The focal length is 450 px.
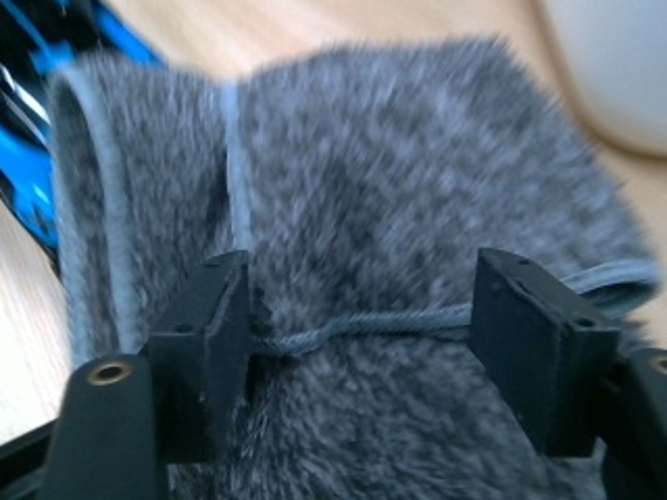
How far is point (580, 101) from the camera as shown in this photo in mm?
208

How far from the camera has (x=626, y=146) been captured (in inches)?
7.83

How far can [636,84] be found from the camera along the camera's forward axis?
20.7 centimetres

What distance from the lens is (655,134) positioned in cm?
19.7

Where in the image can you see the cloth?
(353, 178)

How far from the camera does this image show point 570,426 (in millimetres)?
72

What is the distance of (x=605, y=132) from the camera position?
20.2cm

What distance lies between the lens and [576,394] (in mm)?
71
